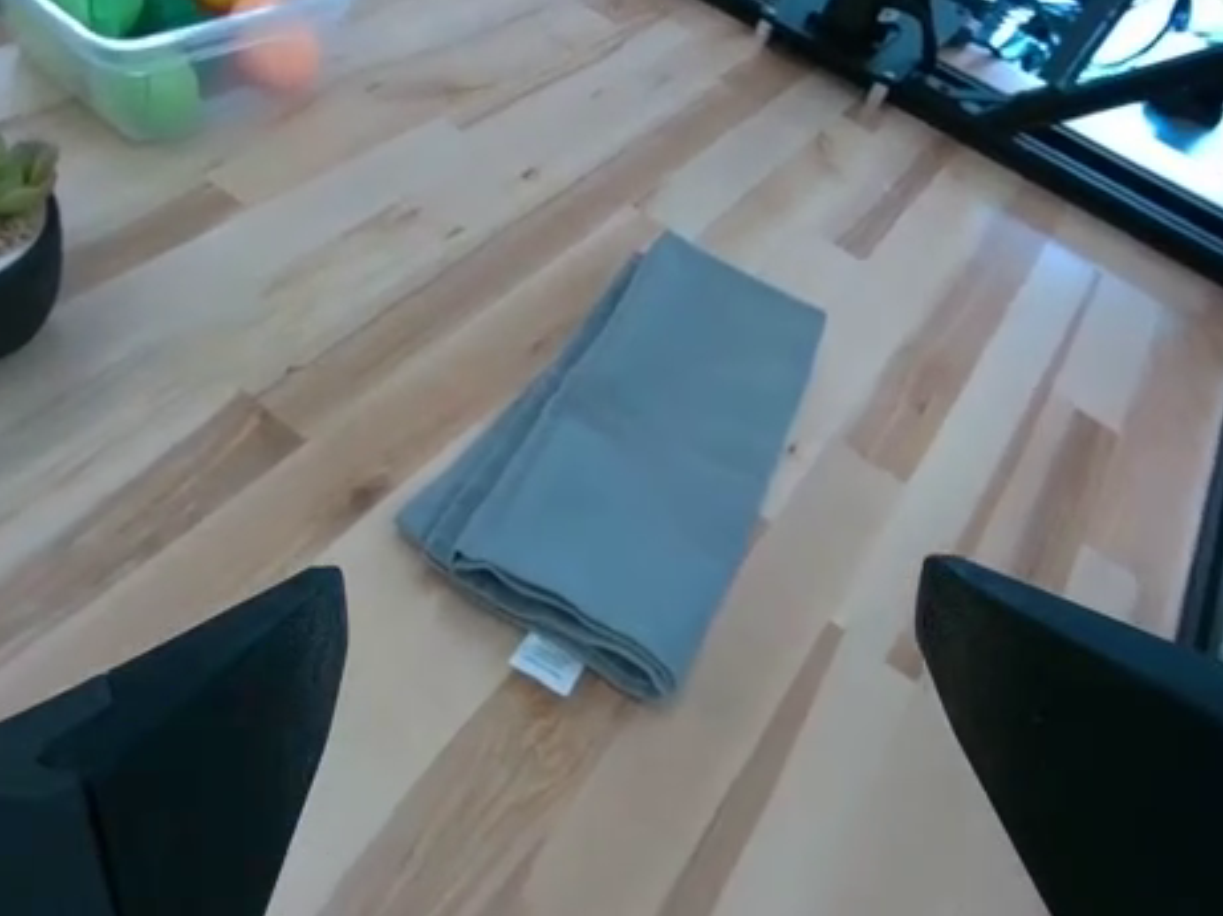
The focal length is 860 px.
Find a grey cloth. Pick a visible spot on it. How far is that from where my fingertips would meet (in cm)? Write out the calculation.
Where the fingertips would meet: pixel (629, 600), depth ≈ 11.0 cm
Grey cloth: pixel (584, 521), depth ≈ 35.3 cm
Ahead = object depth − fingertip depth = 35.3 − 11.0 = 24.3 cm
Right of the fingertips ≈ 0.4 cm
Down from the fingertips ≈ 1.0 cm
Straight-line distance = √(ahead² + right² + down²) = √(24.3² + 0.4² + 1.0²) = 24.3 cm
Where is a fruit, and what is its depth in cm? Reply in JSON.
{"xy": [107, 6], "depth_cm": 42.7}
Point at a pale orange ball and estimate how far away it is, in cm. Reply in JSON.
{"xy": [279, 59], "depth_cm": 48.8}
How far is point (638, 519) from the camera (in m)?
0.365
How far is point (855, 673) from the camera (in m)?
0.361
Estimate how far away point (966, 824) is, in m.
0.330
